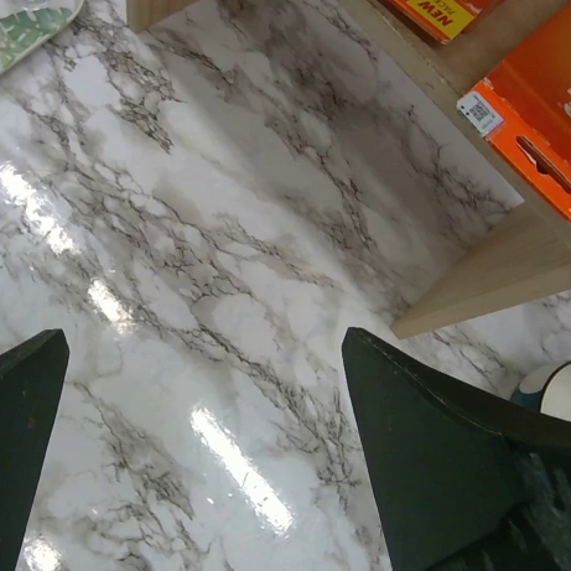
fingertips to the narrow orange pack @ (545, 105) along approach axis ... 5 inches
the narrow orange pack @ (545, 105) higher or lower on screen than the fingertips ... higher
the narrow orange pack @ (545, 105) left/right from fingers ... 6 inches to the right
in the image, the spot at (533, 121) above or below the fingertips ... above
